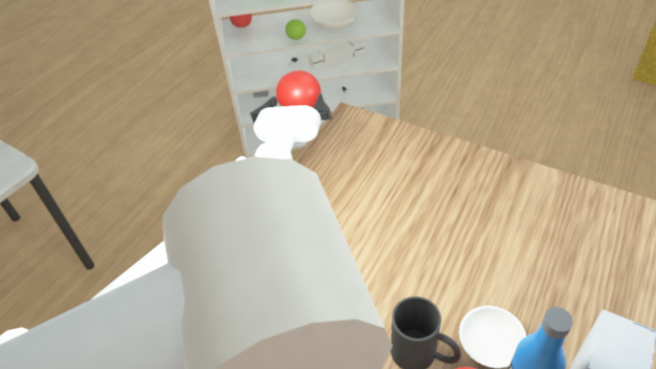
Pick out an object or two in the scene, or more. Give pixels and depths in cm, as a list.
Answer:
- mug [419, 325]: 84.3 cm
- box [611, 363]: 64.3 cm
- bowl [491, 335]: 84.3 cm
- bottle [539, 358]: 64.5 cm

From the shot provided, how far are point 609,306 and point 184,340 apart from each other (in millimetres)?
792

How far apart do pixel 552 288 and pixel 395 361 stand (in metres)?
0.284

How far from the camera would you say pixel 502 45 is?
2.574 metres

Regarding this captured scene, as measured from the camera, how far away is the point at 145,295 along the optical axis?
11.21 inches

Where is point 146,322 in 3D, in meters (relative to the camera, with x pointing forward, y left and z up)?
(0.276, 0.085, -0.065)

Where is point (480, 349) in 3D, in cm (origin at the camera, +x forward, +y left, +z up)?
(83.0, -22.4, -24.3)

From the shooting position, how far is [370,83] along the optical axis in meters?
2.178

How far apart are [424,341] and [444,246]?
0.245m

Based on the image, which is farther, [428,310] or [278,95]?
[278,95]

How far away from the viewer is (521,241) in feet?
3.141

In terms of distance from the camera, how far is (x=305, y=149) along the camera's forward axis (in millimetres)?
1139

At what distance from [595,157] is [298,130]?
1.543m

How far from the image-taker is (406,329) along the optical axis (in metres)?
0.854

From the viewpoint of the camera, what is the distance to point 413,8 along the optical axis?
2823 mm

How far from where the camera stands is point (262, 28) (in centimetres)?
192.8
